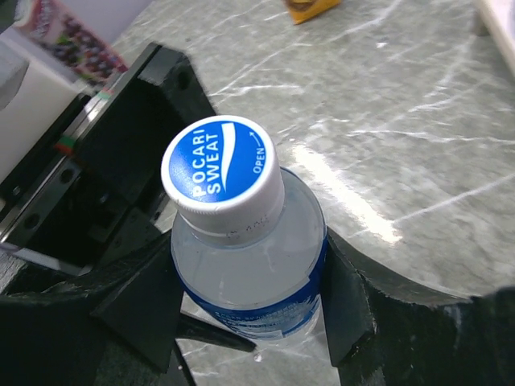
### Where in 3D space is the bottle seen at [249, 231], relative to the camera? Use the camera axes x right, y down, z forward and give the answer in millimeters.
(-4, 11, 88)

